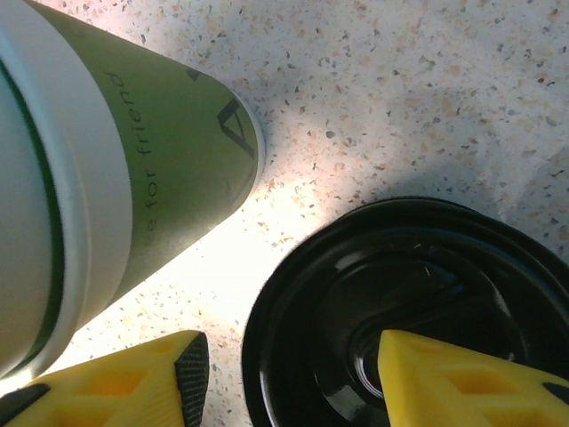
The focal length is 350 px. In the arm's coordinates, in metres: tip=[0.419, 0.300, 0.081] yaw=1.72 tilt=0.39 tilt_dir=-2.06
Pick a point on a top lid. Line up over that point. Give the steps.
Top lid: at (382, 294)
Spot straight below the gripper: (312, 306)
Offset right in the picture ≈ 0.022 m
Offset up in the picture ≈ 0.004 m
Picture right, in the arm's axes = (cos(yaw), sin(yaw)) = (cos(1.72), sin(1.72)) = (-0.149, 0.989)
Picture up, in the arm's axes = (-sin(yaw), cos(yaw)) = (-0.989, -0.149)
Move = offset right * picture right + offset up * picture up = 0.022 * (-0.149, 0.989) + 0.004 * (-0.989, -0.149) = (-0.007, 0.021) m
Target = tip + move = (0.419, 0.300) + (-0.007, 0.021) = (0.412, 0.321) m
Length of the move = sqrt((-0.007)^2 + 0.021^2) = 0.022 m
Already lined up (within 0.02 m)? 0.022 >= 0.02, so no
